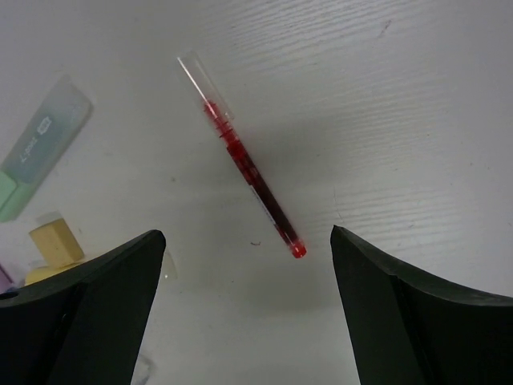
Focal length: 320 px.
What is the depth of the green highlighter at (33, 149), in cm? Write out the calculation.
Physical span ~ 3.0 cm
Opposite edges: (18, 139), (54, 164)
Span in the image = sqrt((54 - 18)**2 + (164 - 139)**2) = 44 px
Distance = focal length * physical span / span in the image = 320 * 3.0 / 44 = 21.8 cm
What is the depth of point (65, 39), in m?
0.192
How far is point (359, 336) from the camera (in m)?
0.108
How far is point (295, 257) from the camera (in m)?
0.221
